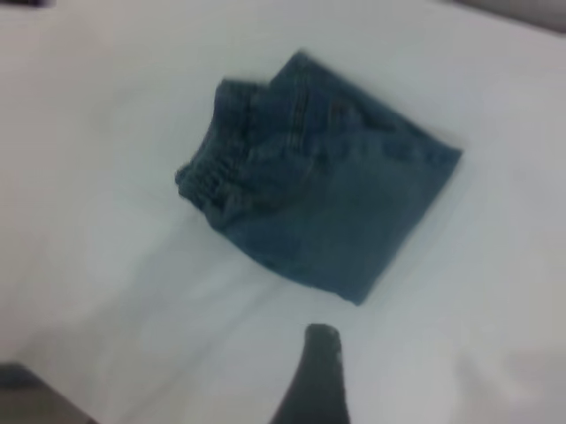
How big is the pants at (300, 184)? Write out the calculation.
True size ≈ 21.2 cm
Opposite edges: (254, 259), (360, 90)
Size in the image = √((360 - 254)² + (259 - 90)²) = 199 px
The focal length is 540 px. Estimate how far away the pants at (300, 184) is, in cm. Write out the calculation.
Depth = focal length · true size / size in the image = 540 · 21.2 / 199 = 57.5 cm
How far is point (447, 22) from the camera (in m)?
0.57
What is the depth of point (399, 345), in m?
0.51
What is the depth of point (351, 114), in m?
0.56
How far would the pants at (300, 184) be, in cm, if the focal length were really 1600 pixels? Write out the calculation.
Depth = focal length · true size / size in the image = 1600 · 21.2 / 199 = 170.5 cm
